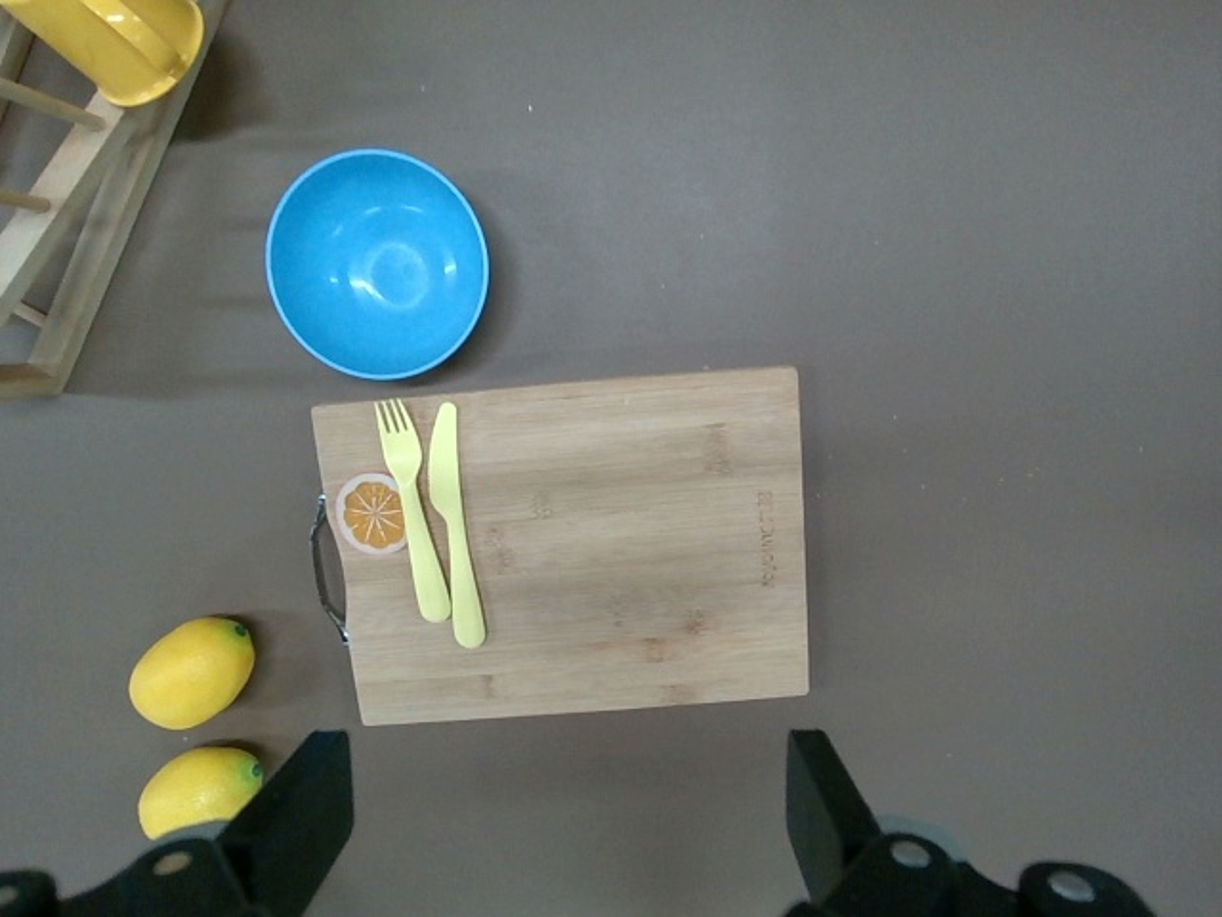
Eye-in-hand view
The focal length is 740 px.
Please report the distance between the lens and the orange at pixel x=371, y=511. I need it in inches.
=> 20.0 in
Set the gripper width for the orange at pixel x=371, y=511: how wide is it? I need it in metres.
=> 0.049 m
